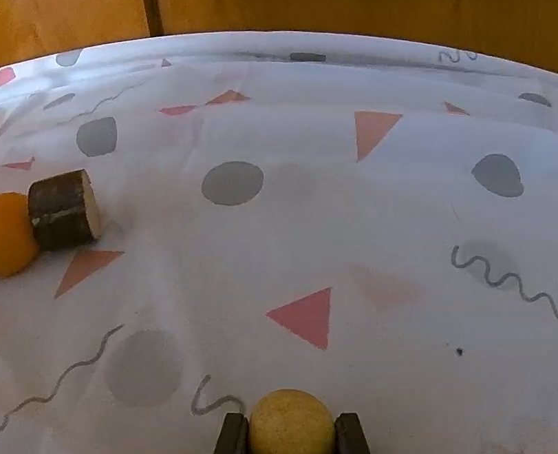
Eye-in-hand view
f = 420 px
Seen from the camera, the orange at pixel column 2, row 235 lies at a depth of 0.161 m.
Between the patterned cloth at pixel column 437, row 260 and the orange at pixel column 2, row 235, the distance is 0.191 m.
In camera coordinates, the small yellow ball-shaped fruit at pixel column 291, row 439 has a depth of 0.100 m.
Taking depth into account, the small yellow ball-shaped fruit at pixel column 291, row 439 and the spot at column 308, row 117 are 0.172 m apart.
